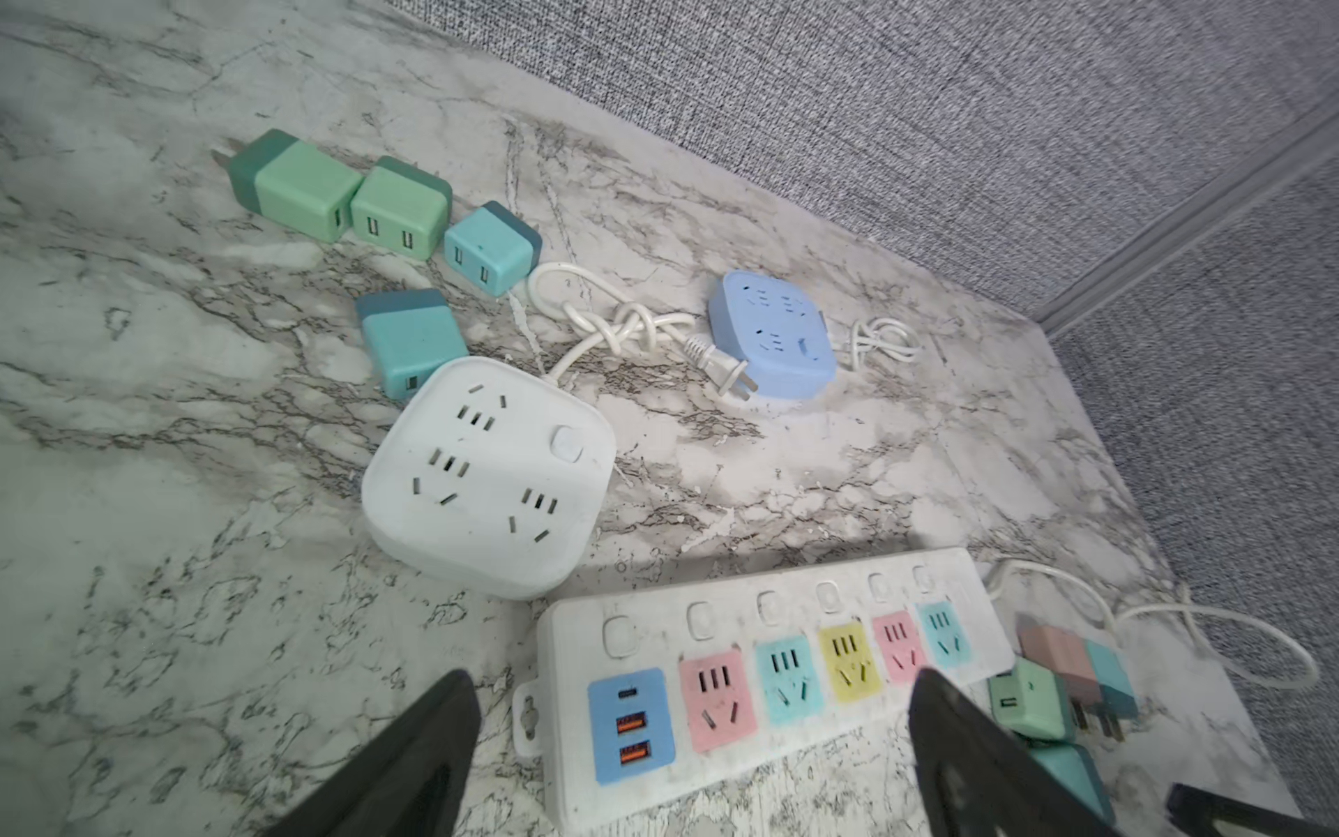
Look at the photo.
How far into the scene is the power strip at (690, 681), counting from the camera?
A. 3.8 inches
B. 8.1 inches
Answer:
B.
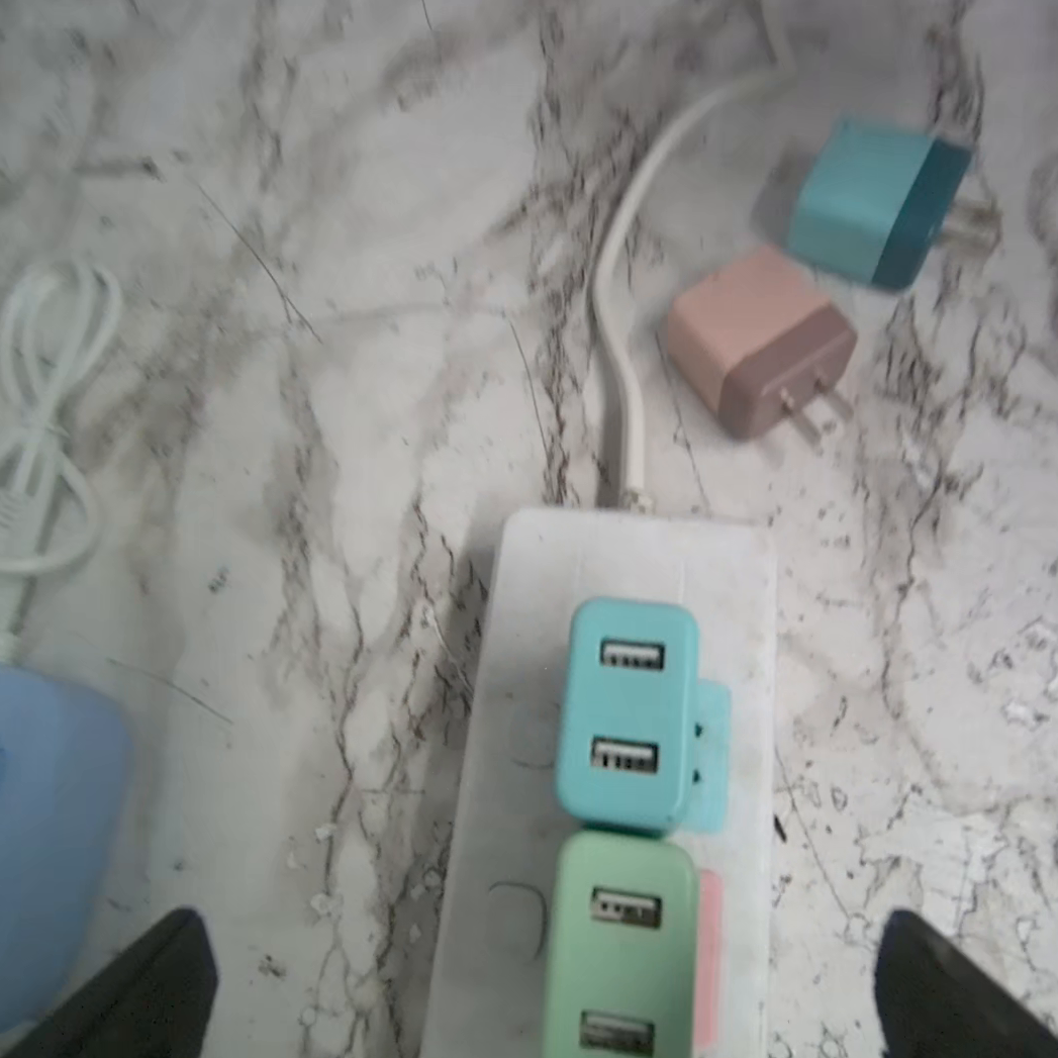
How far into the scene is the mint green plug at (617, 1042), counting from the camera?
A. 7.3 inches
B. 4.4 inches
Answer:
B.
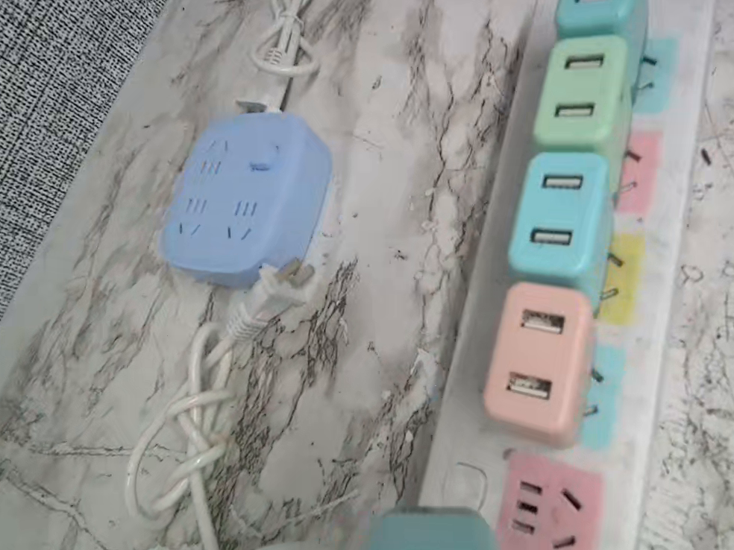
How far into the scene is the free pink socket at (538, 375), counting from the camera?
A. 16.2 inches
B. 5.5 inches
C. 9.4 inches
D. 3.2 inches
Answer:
B.
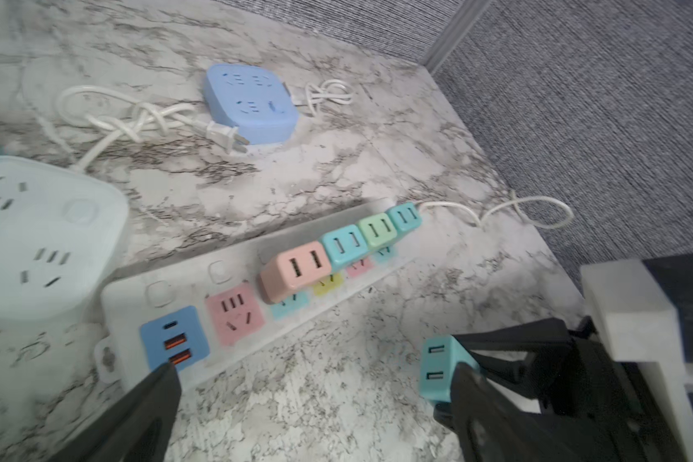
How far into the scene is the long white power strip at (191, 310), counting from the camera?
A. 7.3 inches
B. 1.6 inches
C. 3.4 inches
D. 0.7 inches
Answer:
A.
